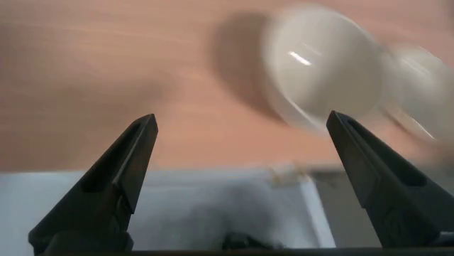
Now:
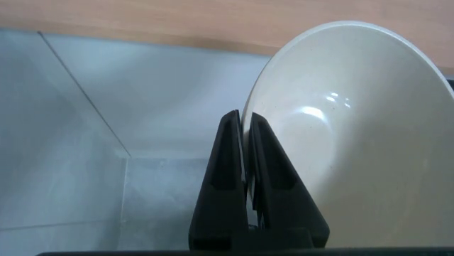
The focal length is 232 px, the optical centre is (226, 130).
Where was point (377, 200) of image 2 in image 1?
out of view
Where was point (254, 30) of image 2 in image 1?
[245, 154]
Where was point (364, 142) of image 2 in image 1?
out of view
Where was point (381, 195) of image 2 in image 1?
out of view
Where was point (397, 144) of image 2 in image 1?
out of view
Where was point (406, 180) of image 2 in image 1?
out of view
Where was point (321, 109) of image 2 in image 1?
out of view
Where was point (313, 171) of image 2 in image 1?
out of view
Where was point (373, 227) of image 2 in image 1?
out of view
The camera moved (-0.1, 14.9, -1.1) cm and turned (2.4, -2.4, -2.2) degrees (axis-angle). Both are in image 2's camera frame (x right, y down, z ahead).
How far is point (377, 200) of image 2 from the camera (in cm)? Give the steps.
Match in image 1: out of view, so can't triangulate
Estimated depth ≈ 16.6 cm
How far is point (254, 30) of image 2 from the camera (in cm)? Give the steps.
Match in image 1: (245, 154)
Lens distortion: small
Corrected for the turn = (245, 154) rotated by (-2.4, 2.4, 2.2) degrees = (254, 165)
Parallax in y = 165 − 30 = 135 px
Pixels from centre = 165 − 130 = 35 px
Depth = (focal length × move down − pixels from centre × move ahead) / parallax = (232 × 14.9 − 35 × (-1.1)) / 135 = (3456.8 − (-38.5)) / 135 = 3495.3 / 135 = 25.9 cm
